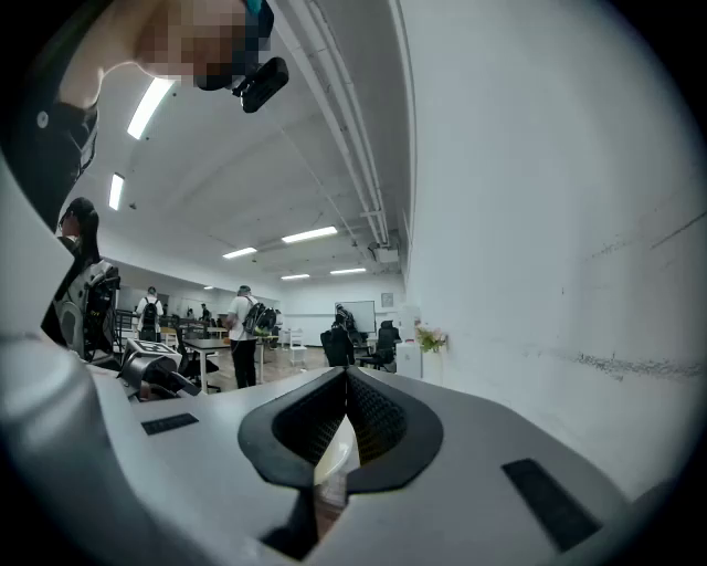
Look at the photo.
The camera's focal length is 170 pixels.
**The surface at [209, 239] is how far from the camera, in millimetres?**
approximately 4100 mm

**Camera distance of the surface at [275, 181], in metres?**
approximately 2.677 m

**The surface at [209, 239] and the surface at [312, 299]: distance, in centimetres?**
approximately 388.4 cm

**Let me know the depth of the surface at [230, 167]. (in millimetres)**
approximately 2221 mm

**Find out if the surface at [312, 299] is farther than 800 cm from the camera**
no

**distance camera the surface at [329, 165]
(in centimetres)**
approximately 241.5 cm

